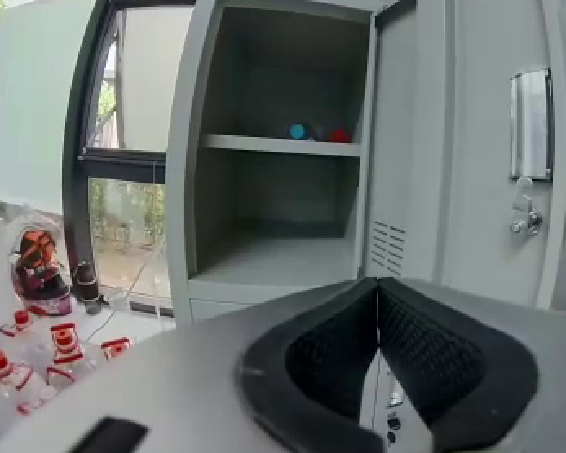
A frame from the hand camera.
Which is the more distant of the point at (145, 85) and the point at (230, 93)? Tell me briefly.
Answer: Probably the point at (145, 85).
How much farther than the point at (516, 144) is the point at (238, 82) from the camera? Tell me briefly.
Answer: Estimated 16.5 inches.
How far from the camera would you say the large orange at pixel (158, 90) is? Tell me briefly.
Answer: This photo doesn't show any large orange.
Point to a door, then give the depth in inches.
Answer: (477, 136), 6.4 inches
